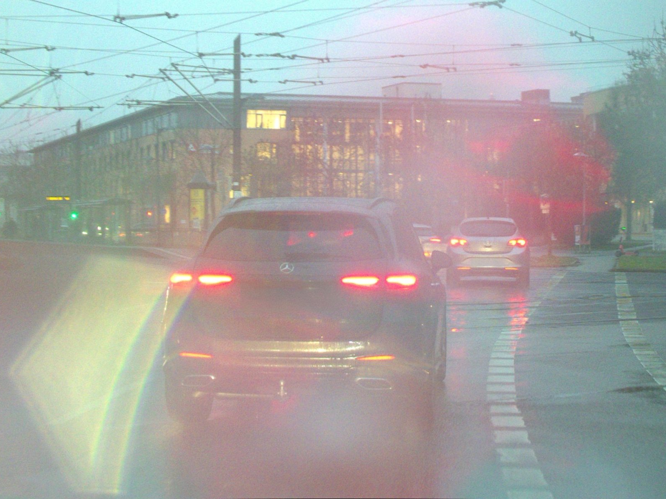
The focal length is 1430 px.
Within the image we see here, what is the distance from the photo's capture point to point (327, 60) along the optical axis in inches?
346

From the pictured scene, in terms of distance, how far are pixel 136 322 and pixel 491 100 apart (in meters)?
2.58

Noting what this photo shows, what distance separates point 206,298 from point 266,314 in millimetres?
395

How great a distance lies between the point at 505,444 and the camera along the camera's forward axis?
8.96 meters

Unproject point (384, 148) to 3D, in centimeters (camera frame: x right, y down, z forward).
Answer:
(32, -62, 880)

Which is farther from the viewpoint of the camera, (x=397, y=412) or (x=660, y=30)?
(x=660, y=30)

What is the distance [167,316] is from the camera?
29.3ft

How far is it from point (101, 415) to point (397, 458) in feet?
6.05

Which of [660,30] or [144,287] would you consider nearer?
[144,287]

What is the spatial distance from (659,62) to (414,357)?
37690mm

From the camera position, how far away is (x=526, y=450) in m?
9.02

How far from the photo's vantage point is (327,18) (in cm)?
873

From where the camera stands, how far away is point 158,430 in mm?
8802

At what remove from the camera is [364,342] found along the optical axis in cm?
875

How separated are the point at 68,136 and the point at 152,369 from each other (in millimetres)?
37343

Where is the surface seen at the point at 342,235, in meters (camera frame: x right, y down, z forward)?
(0.06, -0.09, 8.84)

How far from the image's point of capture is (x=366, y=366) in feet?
28.7

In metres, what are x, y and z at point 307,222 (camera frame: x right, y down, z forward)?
(-0.16, -0.17, 8.90)

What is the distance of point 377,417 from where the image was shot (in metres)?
8.75

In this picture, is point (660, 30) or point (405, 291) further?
point (660, 30)

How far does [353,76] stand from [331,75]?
0.47 feet
